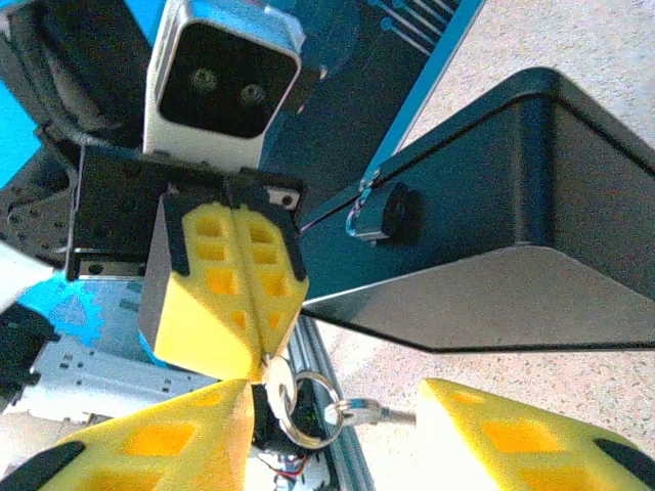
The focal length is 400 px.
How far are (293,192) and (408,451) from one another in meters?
0.31

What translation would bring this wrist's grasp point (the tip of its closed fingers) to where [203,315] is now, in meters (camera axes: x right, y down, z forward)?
(-0.039, -0.015, 0.028)

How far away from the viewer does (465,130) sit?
0.20m

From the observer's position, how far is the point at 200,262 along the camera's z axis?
13.0cm

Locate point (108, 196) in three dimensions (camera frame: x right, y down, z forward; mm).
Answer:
(-85, -20, 154)

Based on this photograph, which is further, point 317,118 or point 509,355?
point 317,118

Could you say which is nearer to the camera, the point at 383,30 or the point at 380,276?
the point at 380,276

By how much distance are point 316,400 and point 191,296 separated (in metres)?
0.49

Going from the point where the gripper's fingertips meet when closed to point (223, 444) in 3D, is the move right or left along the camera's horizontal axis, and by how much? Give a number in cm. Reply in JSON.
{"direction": "left", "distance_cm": 2.0}

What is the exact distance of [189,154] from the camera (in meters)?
0.17

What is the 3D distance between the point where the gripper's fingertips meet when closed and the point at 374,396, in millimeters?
404

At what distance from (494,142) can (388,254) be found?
79mm

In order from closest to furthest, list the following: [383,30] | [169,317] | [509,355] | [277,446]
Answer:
[169,317]
[509,355]
[277,446]
[383,30]

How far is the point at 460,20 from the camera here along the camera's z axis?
2.153 feet

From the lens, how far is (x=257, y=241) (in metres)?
0.16

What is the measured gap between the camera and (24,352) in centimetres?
38.8

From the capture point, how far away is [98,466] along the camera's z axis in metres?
0.06

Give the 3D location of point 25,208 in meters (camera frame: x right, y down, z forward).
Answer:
(-0.174, -0.024, 0.227)

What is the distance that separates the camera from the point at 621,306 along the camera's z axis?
19.5 cm

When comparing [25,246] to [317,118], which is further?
[317,118]

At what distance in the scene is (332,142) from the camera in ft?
2.37

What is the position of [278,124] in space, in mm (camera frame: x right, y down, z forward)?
(-86, -215, 686)

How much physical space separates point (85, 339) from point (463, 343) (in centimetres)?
72.5

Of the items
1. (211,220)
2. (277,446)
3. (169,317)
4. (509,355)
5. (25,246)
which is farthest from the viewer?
(277,446)

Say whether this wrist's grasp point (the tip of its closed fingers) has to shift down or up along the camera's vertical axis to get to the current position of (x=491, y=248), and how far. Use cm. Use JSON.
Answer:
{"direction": "up", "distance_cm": 3.5}

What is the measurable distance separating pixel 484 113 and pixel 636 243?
0.09m

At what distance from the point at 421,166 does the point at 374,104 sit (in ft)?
1.75
